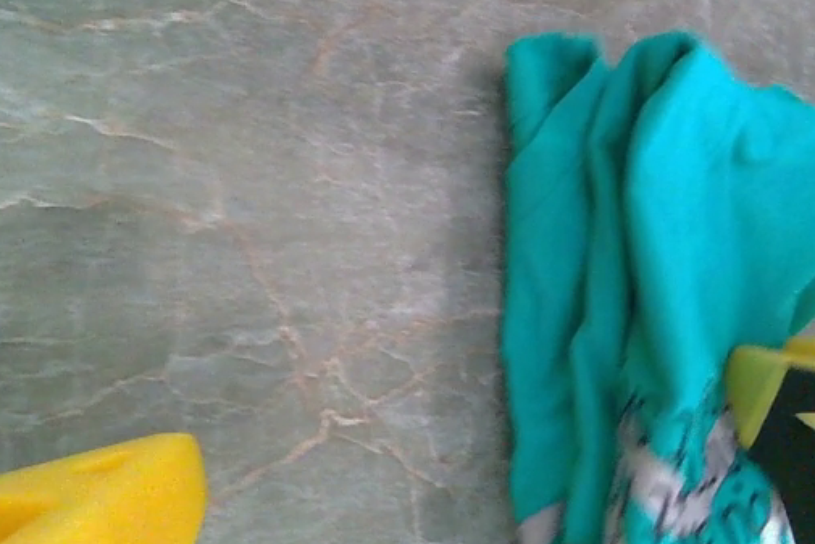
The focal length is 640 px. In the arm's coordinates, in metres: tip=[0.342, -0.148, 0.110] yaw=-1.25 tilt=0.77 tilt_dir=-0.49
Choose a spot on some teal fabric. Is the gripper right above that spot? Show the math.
Teal fabric: pixel (677, 155)
Spot straight below the gripper: (285, 357)
Error right in the image ~ 0.104 m
Error up in the image ~ 0.057 m
Image right, in the arm's axes = (cos(yaw), sin(yaw)) = (cos(-1.25), sin(-1.25)) = (0.315, -0.949)
Image up, in the arm's axes = (-sin(yaw), cos(yaw)) = (0.949, 0.315)
Move = error right * image right + error up * image up = 0.104 * (0.315, -0.949) + 0.057 * (0.949, 0.315) = (0.087, -0.081) m
Goal = tip + move = (0.342, -0.148) + (0.087, -0.081) = (0.429, -0.229) m
Length of the move = sqrt(0.087**2 + (-0.081)**2) = 0.119 m
Lined up (within 0.02 m)? 0.119 >= 0.02, so no
